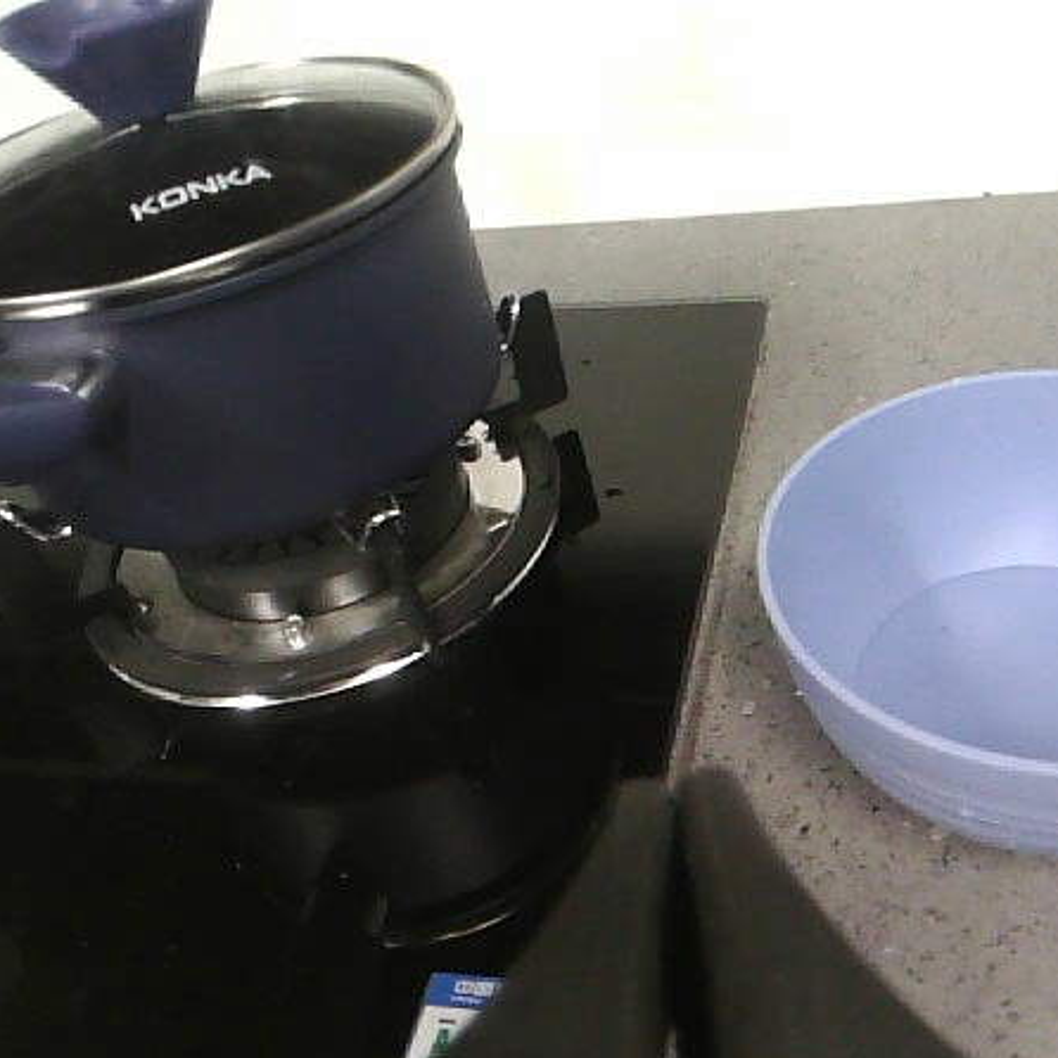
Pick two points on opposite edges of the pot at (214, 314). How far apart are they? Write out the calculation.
Real span: about 14.3 cm
Opposite edges: (198, 90), (213, 542)
Apparent span = sqrt((213 - 198)^2 + (542 - 90)^2) = 452 px
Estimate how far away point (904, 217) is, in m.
0.60
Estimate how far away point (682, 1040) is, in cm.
9.9
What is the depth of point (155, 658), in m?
0.40
